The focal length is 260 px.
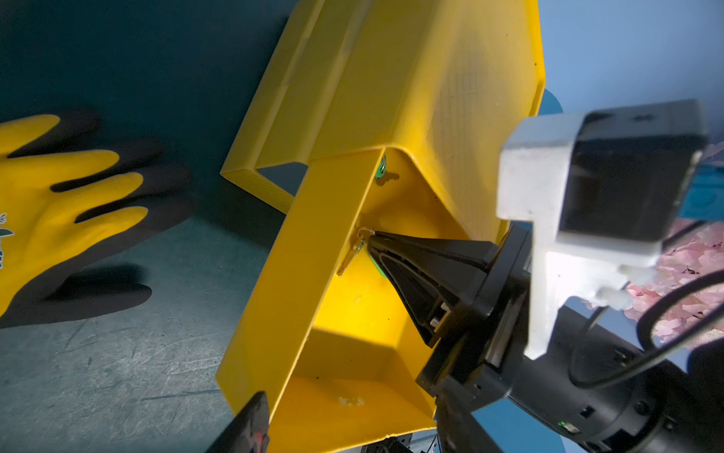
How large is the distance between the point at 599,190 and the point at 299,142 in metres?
0.141

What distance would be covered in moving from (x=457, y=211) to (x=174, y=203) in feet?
0.678

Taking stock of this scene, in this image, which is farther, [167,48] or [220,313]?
[220,313]

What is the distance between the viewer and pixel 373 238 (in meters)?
0.184

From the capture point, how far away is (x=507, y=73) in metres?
0.199

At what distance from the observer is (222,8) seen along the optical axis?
25.4cm

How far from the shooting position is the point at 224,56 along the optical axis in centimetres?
25.7

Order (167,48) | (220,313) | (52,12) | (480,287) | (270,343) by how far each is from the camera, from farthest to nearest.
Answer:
(220,313) → (167,48) → (52,12) → (480,287) → (270,343)

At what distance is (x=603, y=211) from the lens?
0.070 m

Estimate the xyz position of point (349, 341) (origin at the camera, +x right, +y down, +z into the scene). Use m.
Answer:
(-0.011, 0.091, 0.215)

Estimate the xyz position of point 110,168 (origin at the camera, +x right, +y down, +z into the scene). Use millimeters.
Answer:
(-182, -39, 183)

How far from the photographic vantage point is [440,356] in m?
0.144

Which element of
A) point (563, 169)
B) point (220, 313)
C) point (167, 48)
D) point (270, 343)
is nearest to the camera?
point (563, 169)

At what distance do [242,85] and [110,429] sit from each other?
323mm

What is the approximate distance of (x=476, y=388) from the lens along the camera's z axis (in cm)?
11.7

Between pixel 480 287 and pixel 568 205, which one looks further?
pixel 480 287

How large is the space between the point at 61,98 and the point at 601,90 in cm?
78.4

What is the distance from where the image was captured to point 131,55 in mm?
208

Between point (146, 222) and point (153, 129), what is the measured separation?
0.085 m

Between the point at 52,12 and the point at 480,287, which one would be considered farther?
the point at 52,12

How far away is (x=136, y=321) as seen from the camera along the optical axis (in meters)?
0.219

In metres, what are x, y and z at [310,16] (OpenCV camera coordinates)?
(-0.042, -0.160, 0.220)

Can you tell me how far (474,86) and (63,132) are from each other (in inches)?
10.57
